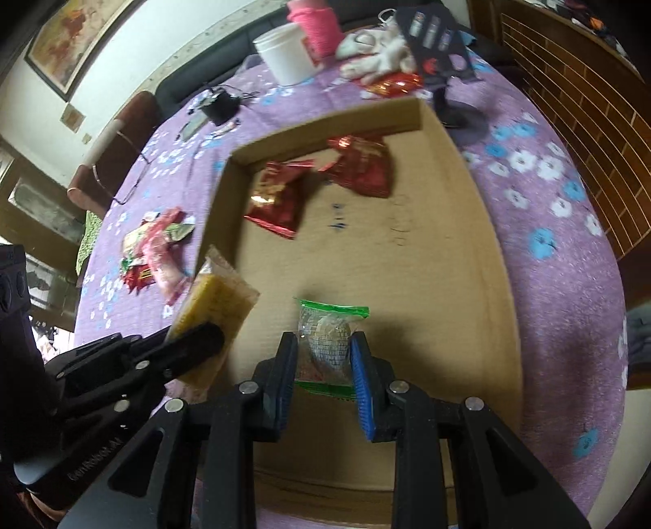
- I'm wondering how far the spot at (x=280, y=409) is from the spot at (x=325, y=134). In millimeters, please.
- About 231 mm.
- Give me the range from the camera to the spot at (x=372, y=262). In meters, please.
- 0.171 m or so.
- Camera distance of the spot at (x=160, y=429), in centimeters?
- Around 5.2 cm.
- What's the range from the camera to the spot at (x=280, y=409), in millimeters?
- Depth: 72 mm.
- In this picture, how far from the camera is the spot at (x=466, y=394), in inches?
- It's 4.6 in away.
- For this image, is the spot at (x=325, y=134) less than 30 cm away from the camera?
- yes
